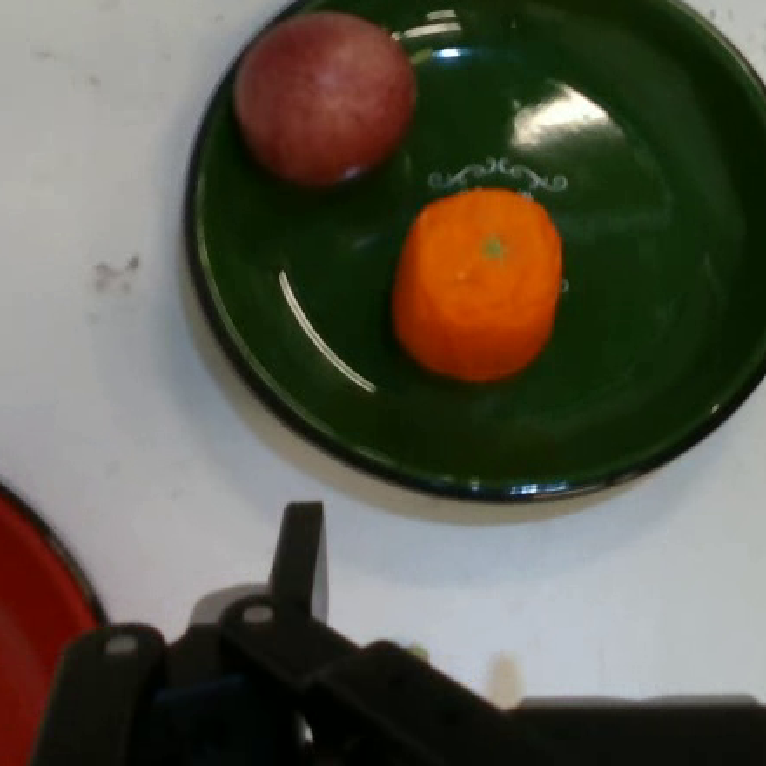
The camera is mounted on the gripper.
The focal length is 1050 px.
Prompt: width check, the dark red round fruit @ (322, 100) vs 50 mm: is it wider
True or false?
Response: True.

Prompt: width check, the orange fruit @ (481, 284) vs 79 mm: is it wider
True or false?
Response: False.

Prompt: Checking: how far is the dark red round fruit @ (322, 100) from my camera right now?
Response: 36.8 cm.

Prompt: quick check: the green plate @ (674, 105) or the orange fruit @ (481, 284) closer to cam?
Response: The orange fruit.

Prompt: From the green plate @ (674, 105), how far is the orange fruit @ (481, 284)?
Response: 13.5 cm.

